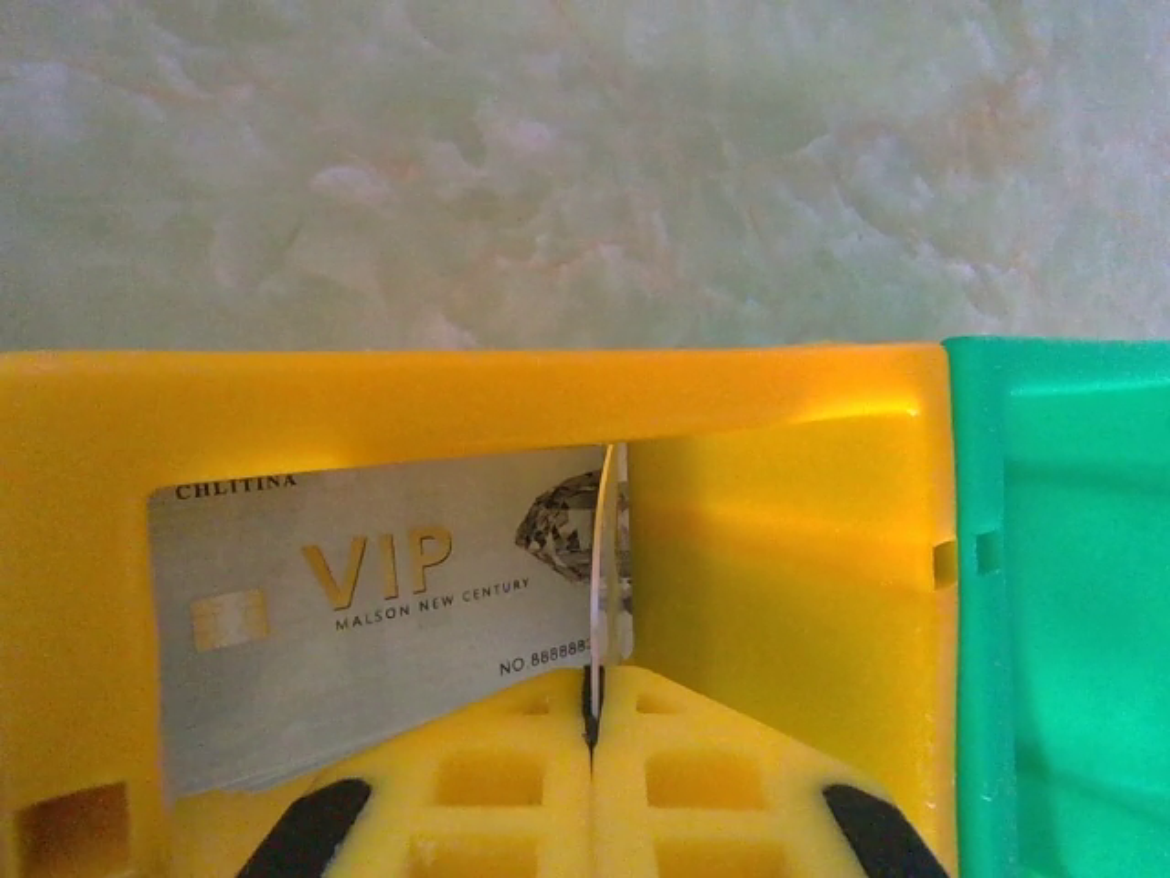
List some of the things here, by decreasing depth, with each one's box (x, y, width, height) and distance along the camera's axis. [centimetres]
1. green plastic bin: [947, 338, 223, 540], 20.2 cm
2. yellow plastic bin: [0, 344, 956, 534], 13.2 cm
3. silver VIP card: [150, 448, 453, 348], 12.2 cm

